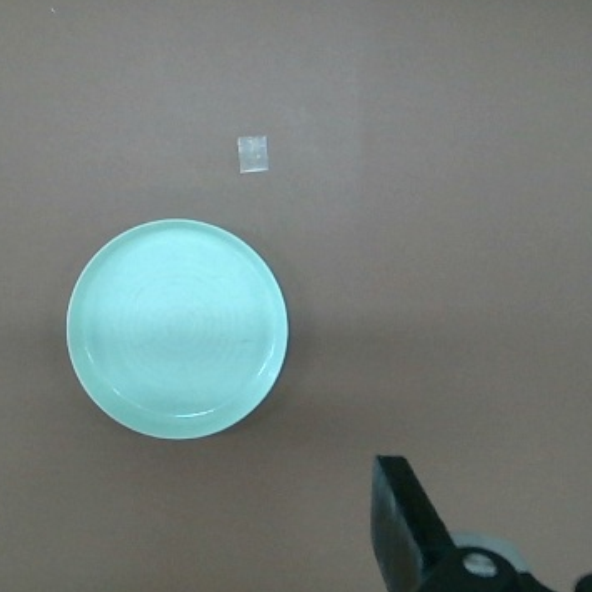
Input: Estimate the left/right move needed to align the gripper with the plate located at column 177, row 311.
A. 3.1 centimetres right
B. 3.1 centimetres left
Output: B.
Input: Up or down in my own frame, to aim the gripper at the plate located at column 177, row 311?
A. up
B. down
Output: B.
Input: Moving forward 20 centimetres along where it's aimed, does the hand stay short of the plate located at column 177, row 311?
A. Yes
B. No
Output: A.
